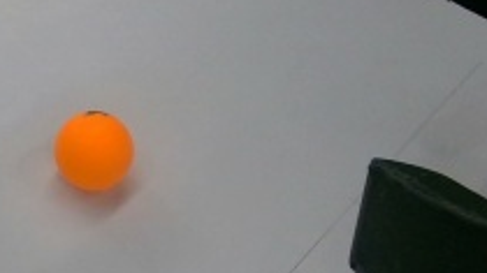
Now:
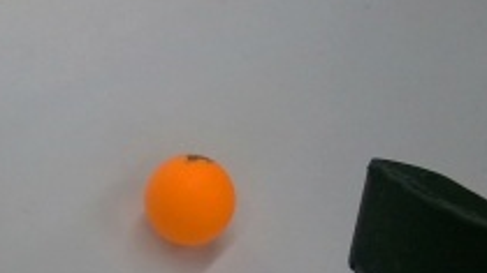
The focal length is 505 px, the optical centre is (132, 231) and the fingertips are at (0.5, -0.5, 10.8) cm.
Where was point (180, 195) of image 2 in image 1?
[85, 147]
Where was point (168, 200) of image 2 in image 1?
[75, 151]
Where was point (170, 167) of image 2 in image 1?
[75, 123]
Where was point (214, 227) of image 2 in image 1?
[117, 173]
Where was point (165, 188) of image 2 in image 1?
[72, 141]
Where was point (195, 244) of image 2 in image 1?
[102, 188]
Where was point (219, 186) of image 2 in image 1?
[118, 136]
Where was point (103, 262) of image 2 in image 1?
[22, 210]
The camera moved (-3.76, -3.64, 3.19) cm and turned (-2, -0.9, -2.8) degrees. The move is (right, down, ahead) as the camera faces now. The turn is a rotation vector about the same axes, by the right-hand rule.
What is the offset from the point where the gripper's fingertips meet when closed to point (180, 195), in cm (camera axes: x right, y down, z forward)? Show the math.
In image 1: (85, 147)
Lens distortion: small
With the camera's turn undone = (85, 147) rotated by (2, 0.9, 2.8) degrees = (97, 127)
Disparity in x = 97 − 180 = -83 px
Pixels from centre = 97 − 132 = -35 px
Depth = (focal length × move right − pixels from centre × move ahead) ÷ disparity = (505 × (-3.76) − (-35) × 3.19) ÷ (-83) = (-1898.8 − (-111.65)) ÷ (-83) = -1787.15 ÷ (-83) = 21.5 cm
Right of the camera = (x − centre x) × depth ÷ focal length = (180 − 132) × 21.5 ÷ 505 = 2.0 cm
Down from the camera = (y − centre y) × depth ÷ focal length = (195 − 231) × 21.5 ÷ 505 = -1.5 cm
Offset = (right, down, depth) − fingertips = (2.0, -1.5, 21.5) − (0.5, -0.5, 10.8) = (1.5, -1.0, 10.7) cm
Between the fingers? no
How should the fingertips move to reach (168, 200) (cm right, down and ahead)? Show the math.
In image 1: (75, 151)
Lens distortion: small
With the camera's turn undone = (75, 151) rotated by (2, 0.9, 2.8) degrees = (87, 130)
Disparity in x = 87 − 168 = -81 px
Pixels from centre = 87 − 132 = -45 px
Depth = (focal length × move right − pixels from centre × move ahead) ÷ disparity = (505 × (-3.76) − (-45) × 3.19) ÷ (-81) = (-1898.8 − (-143.55)) ÷ (-81) = -1755.25 ÷ (-81) = 21.7 cm
Right of the camera = (x − centre x) × depth ÷ focal length = (168 − 132) × 21.7 ÷ 505 = 1.5 cm
Down from the camera = (y − centre y) × depth ÷ focal length = (200 − 231) × 21.7 ÷ 505 = -1.3 cm
Offset = (right, down, depth) − fingertips = (1.5, -1.3, 21.7) − (0.5, -0.5, 10.8) = (1.0, -0.8, 10.9) cm
Between the fingers? no
